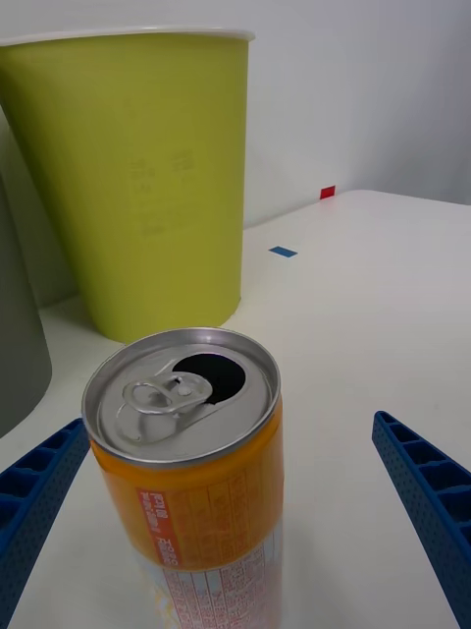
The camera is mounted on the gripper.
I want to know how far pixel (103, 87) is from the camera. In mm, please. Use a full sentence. The picture puts pixel (103, 87) at a depth of 227 millimetres.
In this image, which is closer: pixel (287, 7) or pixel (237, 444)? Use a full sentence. Of pixel (287, 7) and pixel (237, 444), the shallower in depth is pixel (237, 444).
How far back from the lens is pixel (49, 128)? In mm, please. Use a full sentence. From the viewpoint of this photo, pixel (49, 128) is 247 millimetres away.
